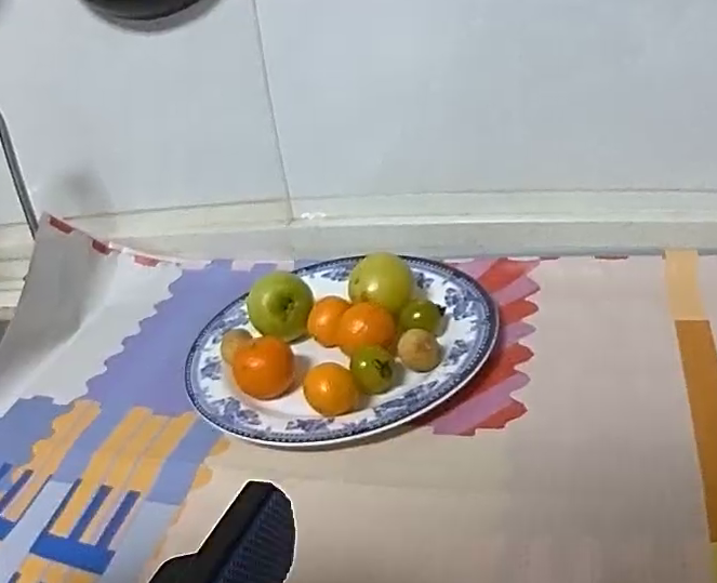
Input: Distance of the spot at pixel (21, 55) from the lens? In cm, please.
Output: 58.3
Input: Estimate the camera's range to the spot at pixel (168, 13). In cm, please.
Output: 51.2
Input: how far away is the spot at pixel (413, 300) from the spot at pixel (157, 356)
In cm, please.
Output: 20.9
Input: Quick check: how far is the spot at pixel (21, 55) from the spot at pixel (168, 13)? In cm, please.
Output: 19.7
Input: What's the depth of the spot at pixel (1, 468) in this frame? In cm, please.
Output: 41.7
